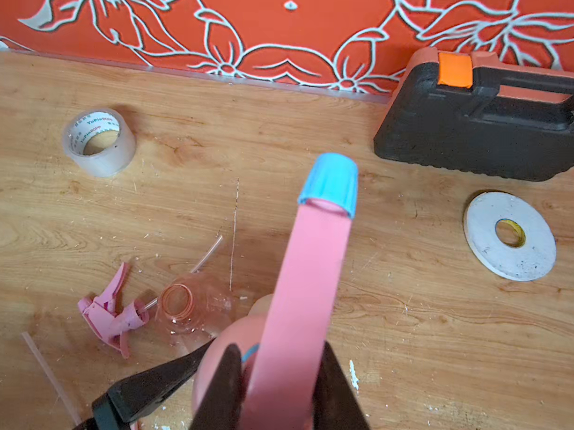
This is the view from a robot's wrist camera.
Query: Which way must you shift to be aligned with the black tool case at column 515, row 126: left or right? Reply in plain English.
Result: To bring the tool in line with the black tool case at column 515, row 126, nudge it right.
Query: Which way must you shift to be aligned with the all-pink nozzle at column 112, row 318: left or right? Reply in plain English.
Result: To bring the tool in line with the all-pink nozzle at column 112, row 318, nudge it left.
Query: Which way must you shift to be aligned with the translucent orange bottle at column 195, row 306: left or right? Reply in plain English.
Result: To bring the tool in line with the translucent orange bottle at column 195, row 306, nudge it left.
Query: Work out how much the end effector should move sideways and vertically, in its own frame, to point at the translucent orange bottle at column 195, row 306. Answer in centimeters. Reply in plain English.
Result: To line the gripper up with the translucent orange bottle at column 195, row 306 in its own frame, it should move 8.3 cm left and 15.0 cm down.
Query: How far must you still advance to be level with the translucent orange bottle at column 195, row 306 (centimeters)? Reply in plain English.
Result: The translucent orange bottle at column 195, row 306 lies ahead of the gripper tips, along the gripper axis, by 16.0 cm.
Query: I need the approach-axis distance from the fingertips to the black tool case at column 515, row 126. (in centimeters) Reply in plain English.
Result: Looking down the gripper's axis, the fingertips are behind the black tool case at column 515, row 126 by 30.2 cm.
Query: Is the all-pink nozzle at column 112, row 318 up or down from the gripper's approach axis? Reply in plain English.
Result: To aim directly at the all-pink nozzle at column 112, row 318, the end effector must shift, in its own frame, down.
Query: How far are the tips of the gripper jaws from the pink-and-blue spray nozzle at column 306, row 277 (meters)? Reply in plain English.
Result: The gap from the gripper tips to the pink-and-blue spray nozzle at column 306, row 277 is around 0.033 m.
